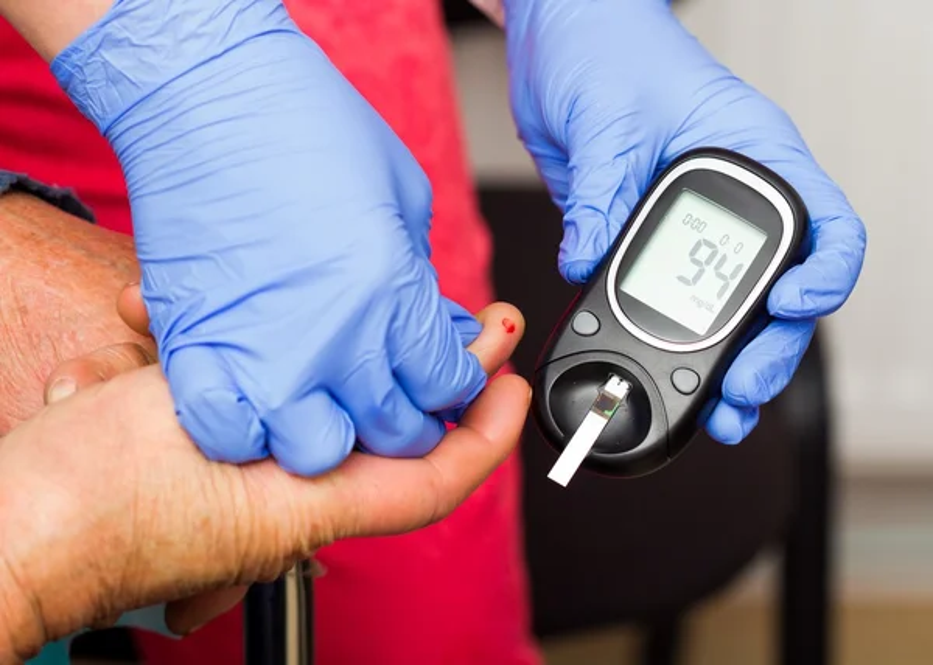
How far is the white test strip at pixel (590, 429) to the meter lcd display at pixel (694, 261)? Use a full sentence.
The straight-line distance between the white test strip at pixel (590, 429) and the meter lcd display at pixel (694, 261) is 2.3 inches.
From where this photo was taken, how far away is the meter lcd display at pixel (694, 261)? Use a full sentence.
In camera coordinates, the meter lcd display at pixel (694, 261) has a depth of 19.3 inches.
For this image, determine the depth of the white test strip at pixel (590, 429). Use a full sentence.
The estimated depth of the white test strip at pixel (590, 429) from the camera is 18.4 inches.
If I'm looking through this camera, how far away is the black meter casing at pixel (660, 337)? Use a full sentence.
The camera is separated from the black meter casing at pixel (660, 337) by 18.9 inches.
From where this photo was taken, how far away is point (666, 202)? Tell me briefly.
The z-distance from the camera to point (666, 202) is 19.2 inches.
How far away from the viewer does point (638, 227) sit? Tell me briefly.
The camera sees point (638, 227) at a depth of 19.2 inches.
What's the z-distance of point (104, 291) from the camera? Tell me briefly.
Along the camera's viewing axis, point (104, 291) is 19.1 inches out.
